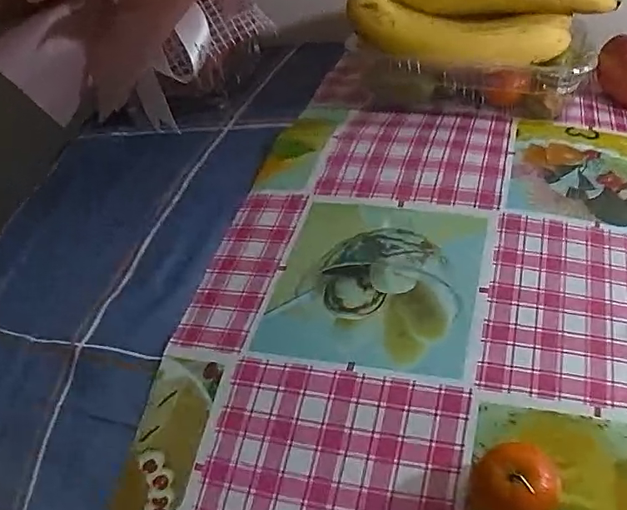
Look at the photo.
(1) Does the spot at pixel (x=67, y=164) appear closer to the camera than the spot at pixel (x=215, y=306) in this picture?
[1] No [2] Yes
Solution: 1
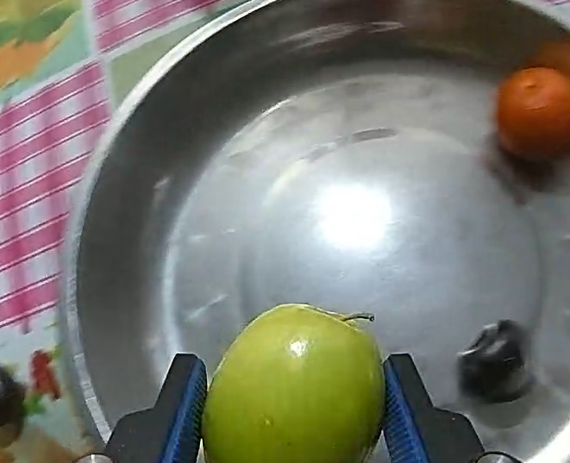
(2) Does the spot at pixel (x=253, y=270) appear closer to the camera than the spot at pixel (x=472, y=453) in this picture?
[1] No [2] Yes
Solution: 1
